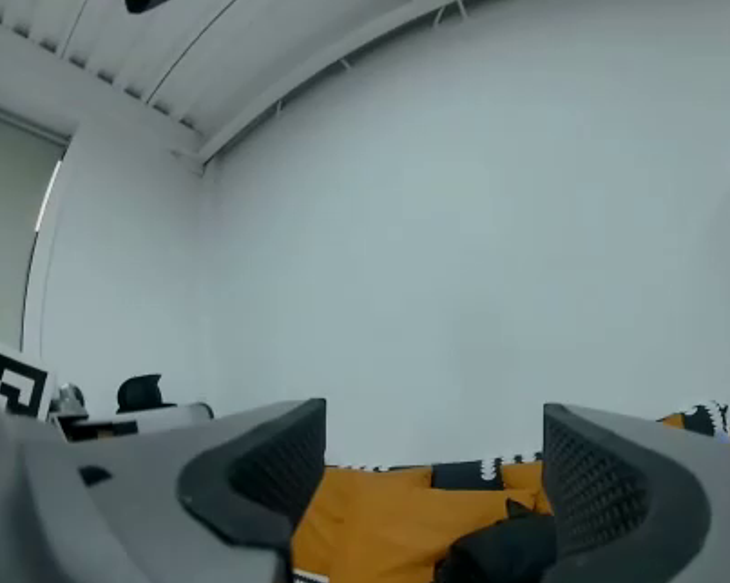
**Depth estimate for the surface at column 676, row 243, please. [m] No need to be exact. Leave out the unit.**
0.48

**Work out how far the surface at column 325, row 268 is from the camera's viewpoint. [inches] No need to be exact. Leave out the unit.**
48

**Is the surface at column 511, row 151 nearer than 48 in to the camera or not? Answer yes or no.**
yes

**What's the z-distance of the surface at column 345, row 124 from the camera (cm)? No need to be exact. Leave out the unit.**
132

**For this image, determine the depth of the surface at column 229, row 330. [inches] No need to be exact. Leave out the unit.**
63

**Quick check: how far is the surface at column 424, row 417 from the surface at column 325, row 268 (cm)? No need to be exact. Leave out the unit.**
73

